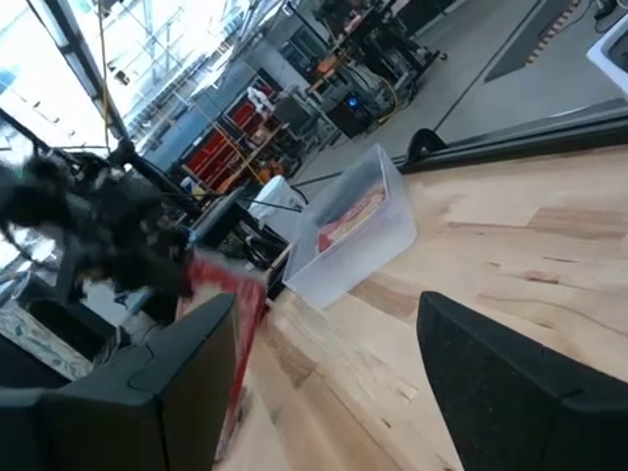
- is pixel (347, 346) behind pixel (391, 94) depth-wise
True or false?
- false
- is pixel (349, 279) behind pixel (386, 127) depth-wise
True or false?
- false
- is pixel (251, 88) behind pixel (578, 32) depth-wise
True or false?
- true
- How far does the camera sit from pixel (428, 107)? (in metres)
- about 3.62 meters
- Based on this photo, what's the distance between pixel (428, 107) and pixel (578, 32)? (in metres)
- about 1.22 meters
